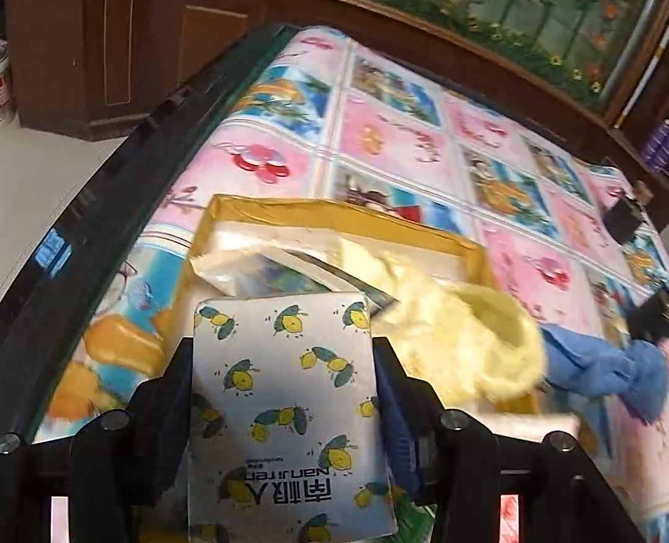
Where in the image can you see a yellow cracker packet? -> Can't see any yellow cracker packet
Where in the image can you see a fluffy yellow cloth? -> column 464, row 336
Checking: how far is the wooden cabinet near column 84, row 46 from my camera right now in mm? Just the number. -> 953
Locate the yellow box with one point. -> column 340, row 218
